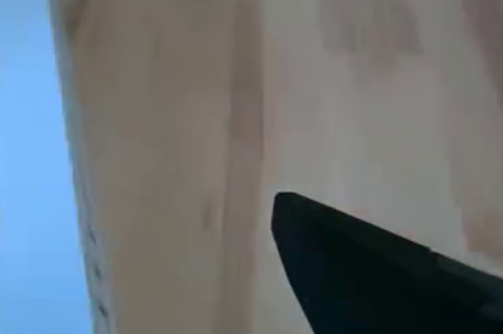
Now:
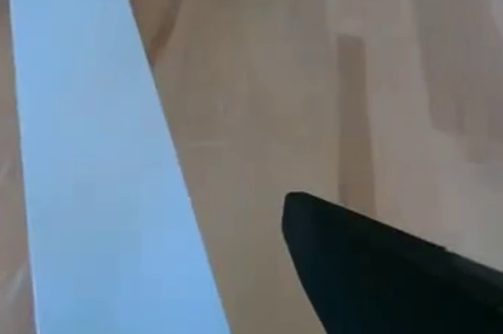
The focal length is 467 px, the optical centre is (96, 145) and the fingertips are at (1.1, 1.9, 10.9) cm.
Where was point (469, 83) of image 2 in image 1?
[365, 2]
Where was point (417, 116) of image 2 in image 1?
[311, 45]
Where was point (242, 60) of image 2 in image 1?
[147, 27]
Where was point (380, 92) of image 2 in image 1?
[275, 28]
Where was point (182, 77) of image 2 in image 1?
[93, 54]
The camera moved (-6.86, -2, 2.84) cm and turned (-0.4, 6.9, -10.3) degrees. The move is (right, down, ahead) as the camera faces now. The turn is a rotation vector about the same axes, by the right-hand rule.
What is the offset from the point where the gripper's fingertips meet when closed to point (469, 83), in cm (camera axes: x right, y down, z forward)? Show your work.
In image 1: (365, 2)
Lens distortion: small
Corrected for the turn = (365, 2) rotated by (0.4, -6.9, 10.3) degrees = (315, 50)
Shift in x = 315 - 469 = -154 px
Pixels from centre = 315 - 96 = 219 px
Depth = (focal length * move right - pixels from centre * move ahead) / shift = (467 * (-6.86) - 219 * 2.84) / (-154) = (-3203.62 - 621.96) / (-154) = -3825.58 / (-154) = 24.8 cm
Right of the camera ≈ 20.1 cm
Down from the camera ≈ -3.4 cm
From the fingertips = (right, down, depth) - fingertips = (20.1, -3.4, 24.8) - (1.1, 1.9, 10.9) = (19.0, -5.3, 13.9) cm
Between the fingers? no
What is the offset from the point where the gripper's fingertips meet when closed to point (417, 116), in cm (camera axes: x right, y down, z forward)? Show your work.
In image 1: (311, 45)
Lens distortion: small
Corrected for the turn = (311, 45) rotated by (0.4, -6.9, 10.3) degrees = (260, 80)
Shift in x = 260 - 417 = -157 px
Pixels from centre = 260 - 96 = 164 px
Depth = (focal length * move right - pixels from centre * move ahead) / shift = (467 * (-6.86) - 164 * 2.84) / (-157) = (-3203.62 - 465.76) / (-157) = -3669.38 / (-157) = 23.4 cm
Right of the camera ≈ 16.3 cm
Down from the camera ≈ -1.5 cm
From the fingertips = (right, down, depth) - fingertips = (16.3, -1.5, 23.4) - (1.1, 1.9, 10.9) = (15.2, -3.4, 12.5) cm
Between the fingers? no
